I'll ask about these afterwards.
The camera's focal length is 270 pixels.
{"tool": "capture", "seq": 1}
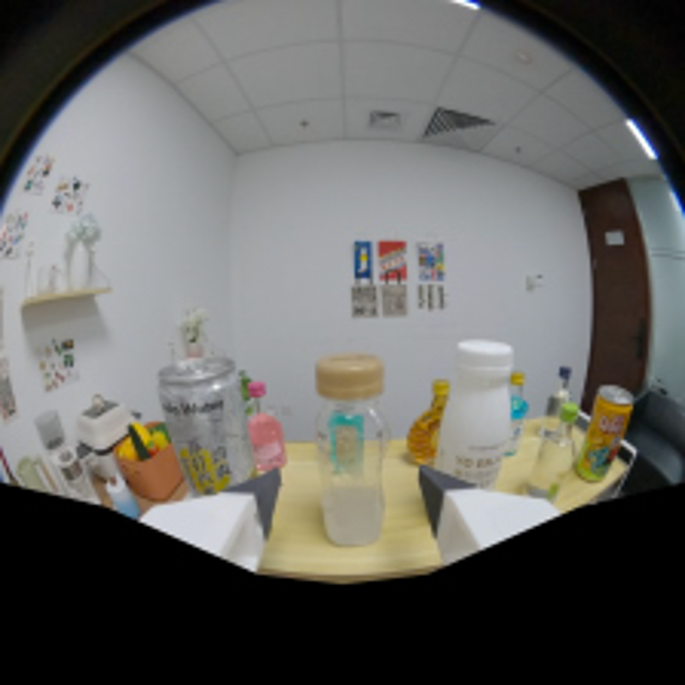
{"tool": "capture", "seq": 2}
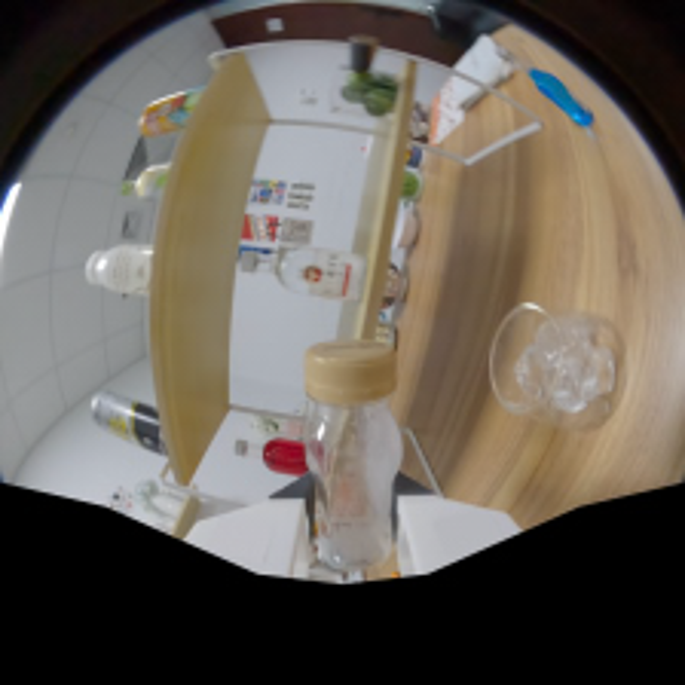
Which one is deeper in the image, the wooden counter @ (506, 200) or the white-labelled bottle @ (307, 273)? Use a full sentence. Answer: Comparing how far the white-labelled bottle @ (307, 273) and the wooden counter @ (506, 200) are from the camera, the farther is the wooden counter.
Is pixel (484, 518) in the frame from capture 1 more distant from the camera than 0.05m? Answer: yes
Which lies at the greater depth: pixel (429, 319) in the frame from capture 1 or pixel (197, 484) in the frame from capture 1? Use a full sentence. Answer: Of pixel (429, 319) in the frame from capture 1 and pixel (197, 484) in the frame from capture 1, the one sitting further away is pixel (429, 319) in the frame from capture 1.
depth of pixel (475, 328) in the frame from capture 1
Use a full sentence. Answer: Relative to the camera, pixel (475, 328) in the frame from capture 1 sits at a depth of 1.94m.
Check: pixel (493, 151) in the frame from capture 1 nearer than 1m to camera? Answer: no
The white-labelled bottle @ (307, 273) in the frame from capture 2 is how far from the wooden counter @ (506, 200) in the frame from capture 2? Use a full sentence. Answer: The real-world distance between the wooden counter @ (506, 200) in the frame from capture 2 and the white-labelled bottle @ (307, 273) in the frame from capture 2 is approximately 0.26m.
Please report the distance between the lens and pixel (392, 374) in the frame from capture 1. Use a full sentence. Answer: Relative to the camera, pixel (392, 374) in the frame from capture 1 sits at a depth of 2.02m.
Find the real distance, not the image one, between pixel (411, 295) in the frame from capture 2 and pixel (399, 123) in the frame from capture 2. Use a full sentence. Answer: The 3D distance between pixel (411, 295) in the frame from capture 2 and pixel (399, 123) in the frame from capture 2 comes to 0.44m.
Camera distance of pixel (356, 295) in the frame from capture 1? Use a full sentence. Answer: The camera sees pixel (356, 295) in the frame from capture 1 at a depth of 1.92m.
